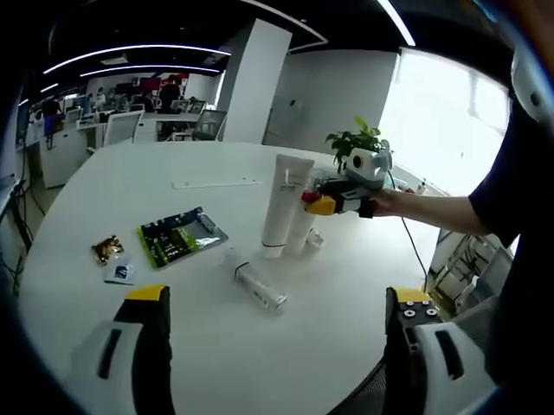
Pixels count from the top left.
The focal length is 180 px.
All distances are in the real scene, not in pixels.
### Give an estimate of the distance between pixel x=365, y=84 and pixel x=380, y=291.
around 2864 millimeters

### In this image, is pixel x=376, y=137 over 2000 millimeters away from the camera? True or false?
false

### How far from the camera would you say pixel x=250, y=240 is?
around 353 millimeters

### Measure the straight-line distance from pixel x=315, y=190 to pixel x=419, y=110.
around 2472 millimeters

